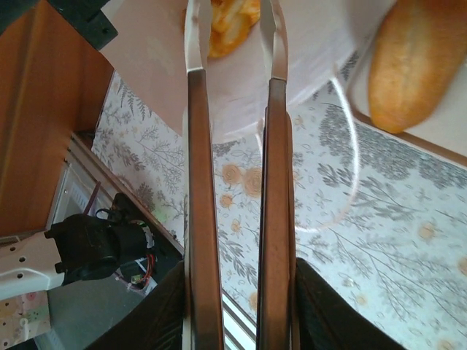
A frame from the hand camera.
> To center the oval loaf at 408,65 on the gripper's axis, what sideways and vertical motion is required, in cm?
You'd move 13.9 cm right and 5.0 cm up.
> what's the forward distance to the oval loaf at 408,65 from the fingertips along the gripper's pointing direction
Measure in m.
It's 0.173 m.
